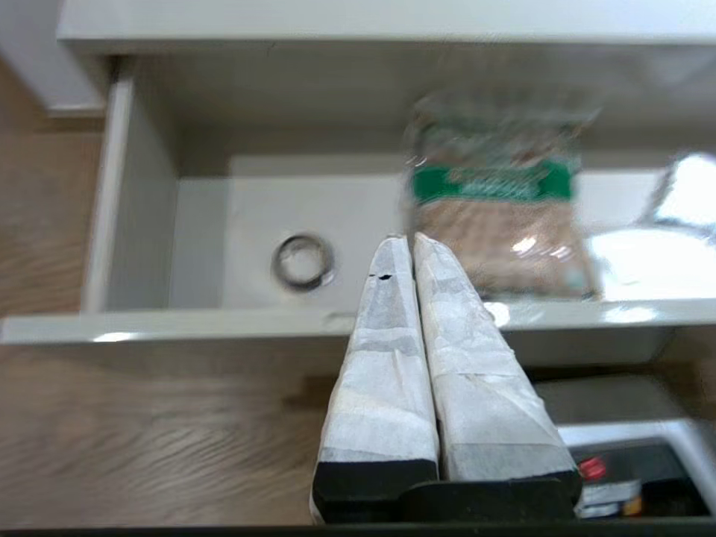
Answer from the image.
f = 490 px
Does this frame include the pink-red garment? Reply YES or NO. NO
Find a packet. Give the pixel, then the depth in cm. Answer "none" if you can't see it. (497, 224), 52.9 cm
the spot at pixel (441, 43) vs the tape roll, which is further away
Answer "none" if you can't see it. the tape roll
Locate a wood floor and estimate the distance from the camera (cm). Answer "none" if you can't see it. (1, 418), 87.2 cm
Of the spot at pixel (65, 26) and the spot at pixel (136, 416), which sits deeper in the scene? the spot at pixel (136, 416)
